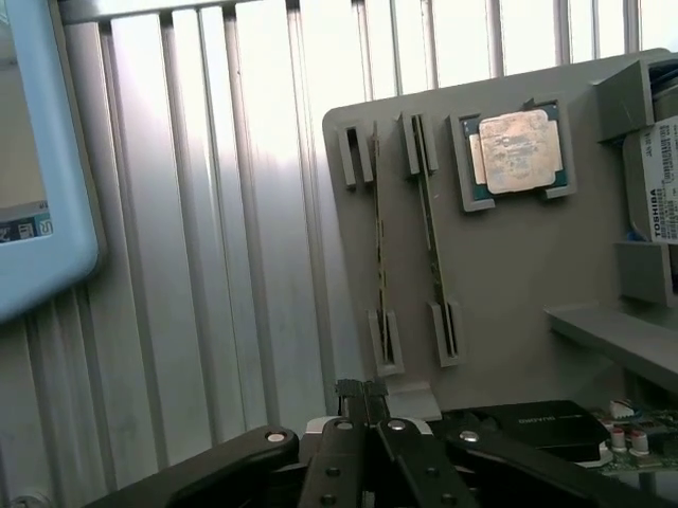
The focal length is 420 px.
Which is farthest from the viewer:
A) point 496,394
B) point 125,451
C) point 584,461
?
point 125,451

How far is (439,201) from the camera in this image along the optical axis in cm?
25.1

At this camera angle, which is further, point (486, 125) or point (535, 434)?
point (486, 125)

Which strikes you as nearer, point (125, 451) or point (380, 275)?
point (380, 275)

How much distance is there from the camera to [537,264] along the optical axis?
0.251 meters

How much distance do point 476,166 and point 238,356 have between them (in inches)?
7.49

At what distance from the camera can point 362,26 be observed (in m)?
0.257

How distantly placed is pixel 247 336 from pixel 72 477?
16.3 centimetres

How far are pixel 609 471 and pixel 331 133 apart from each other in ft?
0.732

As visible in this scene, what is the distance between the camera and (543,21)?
0.820ft

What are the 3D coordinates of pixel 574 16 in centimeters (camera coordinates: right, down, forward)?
(14.3, -14.7, 24.9)

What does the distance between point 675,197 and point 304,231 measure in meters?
0.198

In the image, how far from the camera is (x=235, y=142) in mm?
266

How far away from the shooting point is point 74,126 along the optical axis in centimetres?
24.7

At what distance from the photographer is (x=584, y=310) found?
0.806 ft

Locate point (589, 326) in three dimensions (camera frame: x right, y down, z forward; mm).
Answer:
(133, 36, 218)

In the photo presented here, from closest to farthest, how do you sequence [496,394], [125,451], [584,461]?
[584,461] < [496,394] < [125,451]

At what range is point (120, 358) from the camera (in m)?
0.281

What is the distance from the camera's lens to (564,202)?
24.7 centimetres

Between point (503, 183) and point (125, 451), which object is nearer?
point (503, 183)

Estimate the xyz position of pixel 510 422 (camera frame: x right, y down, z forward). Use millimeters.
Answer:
(88, 84, 212)

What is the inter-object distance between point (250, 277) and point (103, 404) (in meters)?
0.137

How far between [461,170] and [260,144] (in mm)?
125
